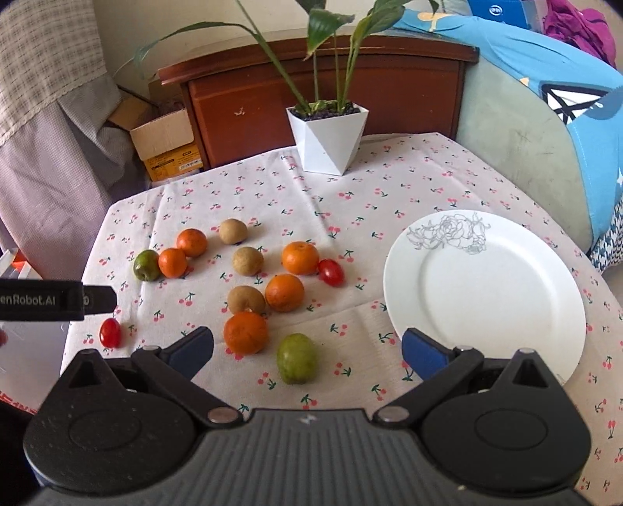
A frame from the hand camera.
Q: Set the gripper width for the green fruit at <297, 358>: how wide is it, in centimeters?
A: 2.9 centimeters
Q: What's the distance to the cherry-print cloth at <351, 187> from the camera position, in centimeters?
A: 34.8 centimeters
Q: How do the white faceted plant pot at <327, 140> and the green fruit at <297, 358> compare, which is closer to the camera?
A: the green fruit
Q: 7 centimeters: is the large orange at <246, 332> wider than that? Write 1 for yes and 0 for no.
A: 0
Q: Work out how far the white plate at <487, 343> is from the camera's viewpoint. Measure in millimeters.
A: 195 millimeters
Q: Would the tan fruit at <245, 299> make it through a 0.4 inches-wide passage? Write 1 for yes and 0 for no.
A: 0
